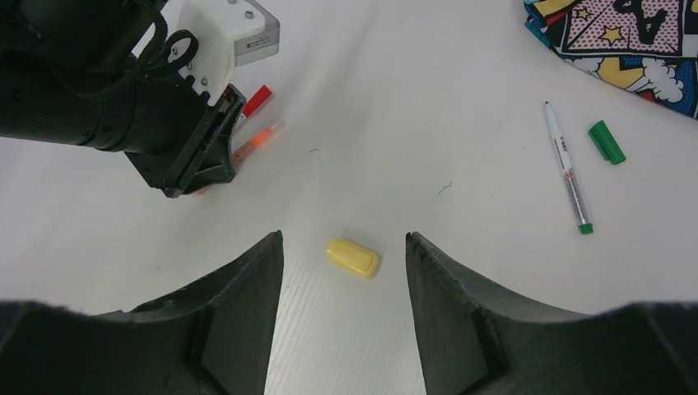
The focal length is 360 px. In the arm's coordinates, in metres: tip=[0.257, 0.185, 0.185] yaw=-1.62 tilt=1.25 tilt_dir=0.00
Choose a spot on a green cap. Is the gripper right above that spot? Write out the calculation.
Green cap: at (599, 133)
Going straight down, the gripper lands at: (374, 286)
Error right in the image ≈ 0.209 m
Error up in the image ≈ 0.131 m
Image right, in the arm's axes = (cos(yaw), sin(yaw)) = (cos(-1.62), sin(-1.62)) = (-0.049, -0.999)
Image up, in the arm's axes = (-sin(yaw), cos(yaw)) = (0.999, -0.049)
Move = error right · image right + error up · image up = 0.209 · (-0.049, -0.999) + 0.131 · (0.999, -0.049) = (0.121, -0.215) m
Goal = tip + move = (0.257, 0.185) + (0.121, -0.215) = (0.378, -0.030) m
Distance to move = √(0.121² + (-0.215)²) = 0.247 m
Lined up (within 0.02 m)? 0.247 ≥ 0.02, so no
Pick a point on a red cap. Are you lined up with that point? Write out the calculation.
Red cap: at (262, 95)
Going straight down, the gripper lands at: (374, 286)
Error right in the image ≈ -0.115 m
Error up in the image ≈ 0.203 m
Image right, in the arm's axes = (cos(yaw), sin(yaw)) = (cos(-1.62), sin(-1.62)) = (-0.049, -0.999)
Image up, in the arm's axes = (-sin(yaw), cos(yaw)) = (0.999, -0.049)
Move = error right · image right + error up · image up = -0.115 · (-0.049, -0.999) + 0.203 · (0.999, -0.049) = (0.208, 0.105) m
Goal = tip + move = (0.257, 0.185) + (0.208, 0.105) = (0.465, 0.290) m
Distance to move = √(0.208² + 0.105²) = 0.233 m
Lined up (within 0.02 m)? 0.233 ≥ 0.02, so no
